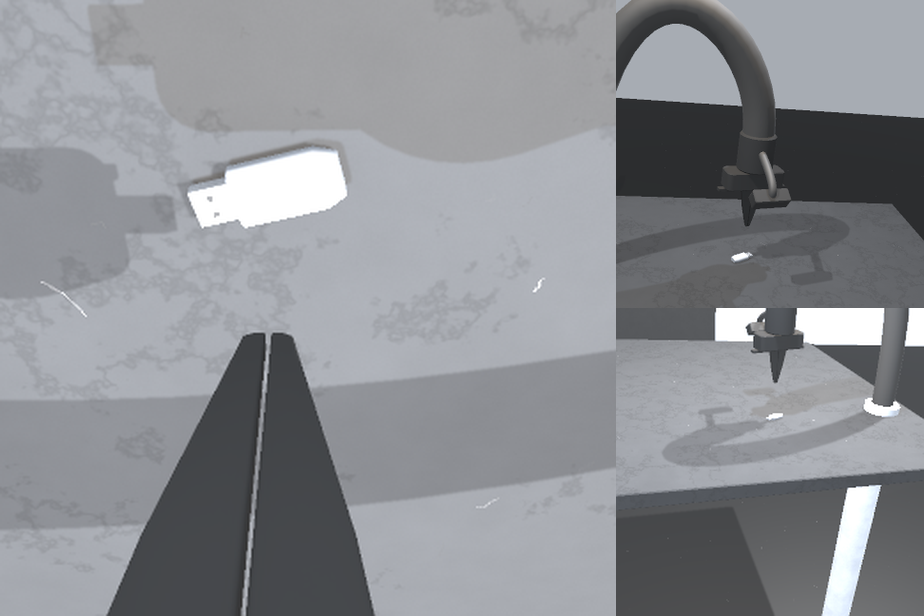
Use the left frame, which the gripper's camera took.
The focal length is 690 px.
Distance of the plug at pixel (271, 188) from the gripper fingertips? about 7.5 centimeters
